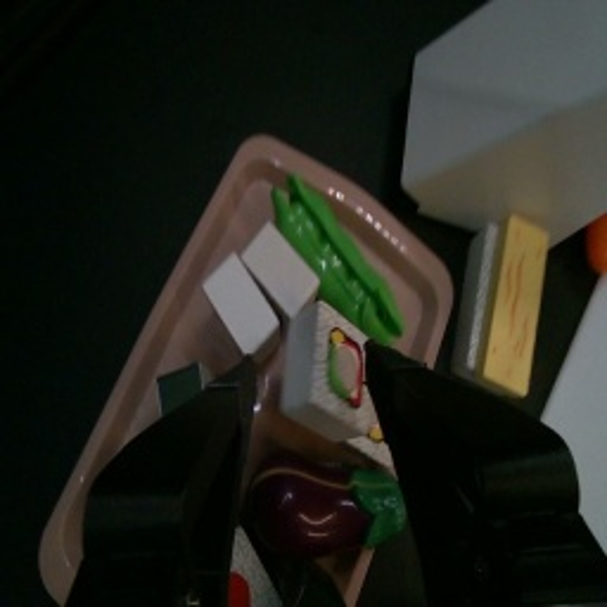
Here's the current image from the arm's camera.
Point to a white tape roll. not in the image
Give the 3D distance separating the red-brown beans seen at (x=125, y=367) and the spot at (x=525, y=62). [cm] no red-brown beans in view
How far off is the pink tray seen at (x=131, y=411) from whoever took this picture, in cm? approx. 21.2 centimeters
